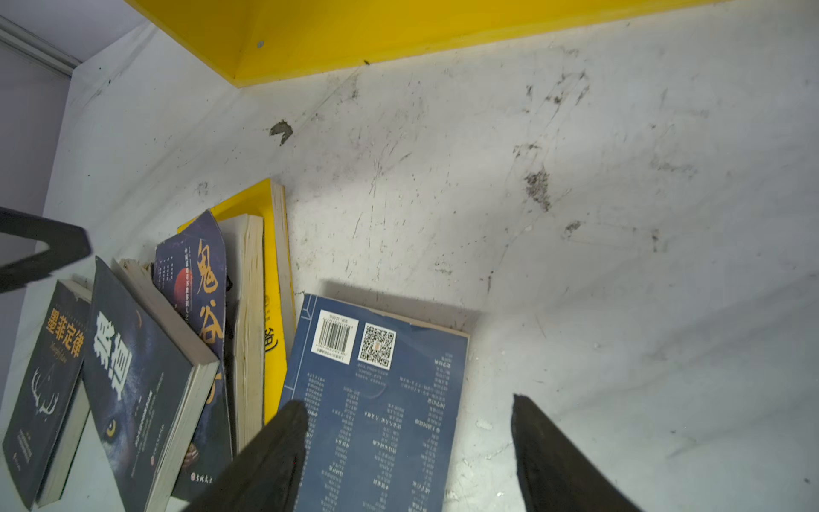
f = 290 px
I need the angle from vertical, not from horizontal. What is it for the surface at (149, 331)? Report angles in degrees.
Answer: 79
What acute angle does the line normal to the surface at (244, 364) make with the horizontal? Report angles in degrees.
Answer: 13
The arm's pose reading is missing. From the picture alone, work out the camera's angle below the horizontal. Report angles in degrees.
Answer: 67
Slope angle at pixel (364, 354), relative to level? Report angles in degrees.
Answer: 4
